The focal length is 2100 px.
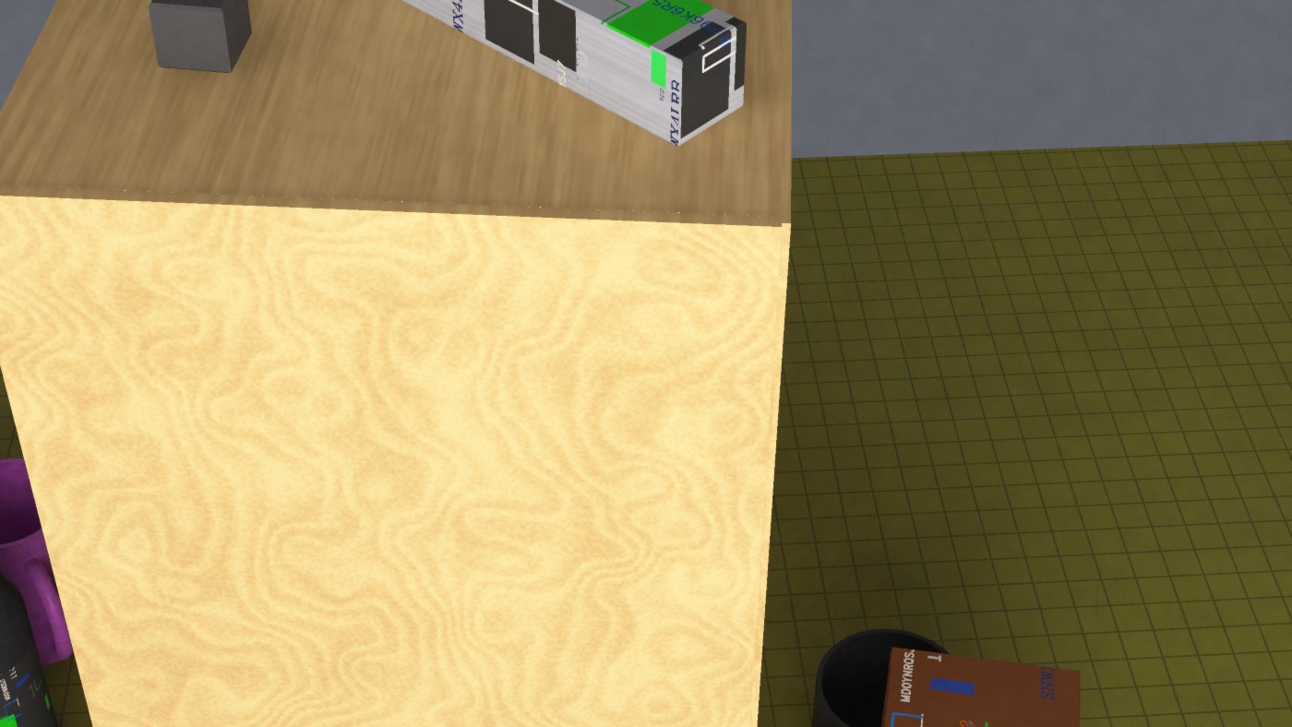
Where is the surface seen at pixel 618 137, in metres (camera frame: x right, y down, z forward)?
(-0.011, -0.090, 0.837)

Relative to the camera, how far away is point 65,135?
0.835 m

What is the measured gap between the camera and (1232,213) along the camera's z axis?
1659mm

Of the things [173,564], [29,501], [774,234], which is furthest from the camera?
[29,501]

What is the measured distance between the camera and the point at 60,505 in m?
0.913

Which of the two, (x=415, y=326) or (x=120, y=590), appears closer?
(x=415, y=326)

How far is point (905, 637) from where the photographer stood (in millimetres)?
1204

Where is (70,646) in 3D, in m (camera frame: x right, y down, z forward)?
(-0.343, 0.169, 1.249)

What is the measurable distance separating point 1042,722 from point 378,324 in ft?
1.371

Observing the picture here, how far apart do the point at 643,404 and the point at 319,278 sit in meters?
0.141

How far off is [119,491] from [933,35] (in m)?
2.267

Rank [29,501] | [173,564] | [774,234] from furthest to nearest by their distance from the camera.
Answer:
[29,501] > [173,564] > [774,234]

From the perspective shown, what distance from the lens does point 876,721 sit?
125.5 centimetres

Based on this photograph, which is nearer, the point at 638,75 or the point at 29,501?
the point at 638,75

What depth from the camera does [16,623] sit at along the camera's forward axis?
3.728 feet

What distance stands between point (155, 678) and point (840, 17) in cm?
222.5

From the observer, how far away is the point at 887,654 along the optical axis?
1.216 m

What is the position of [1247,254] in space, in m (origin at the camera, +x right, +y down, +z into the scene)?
(0.464, -0.084, 1.619)

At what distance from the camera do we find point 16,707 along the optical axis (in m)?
1.161

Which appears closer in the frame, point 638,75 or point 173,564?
point 638,75

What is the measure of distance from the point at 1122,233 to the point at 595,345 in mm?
897

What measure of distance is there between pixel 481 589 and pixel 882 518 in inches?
20.43

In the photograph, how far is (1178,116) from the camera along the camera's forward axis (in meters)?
2.864
